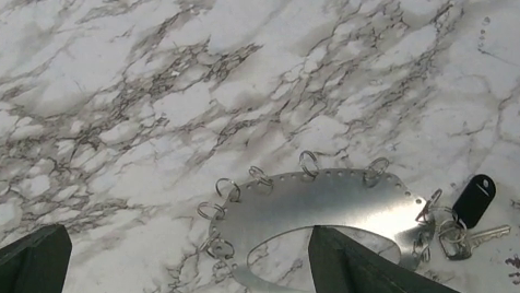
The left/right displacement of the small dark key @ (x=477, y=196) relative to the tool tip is 21.3 centimetres right.
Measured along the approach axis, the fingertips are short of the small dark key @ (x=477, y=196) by 11.8 centimetres.
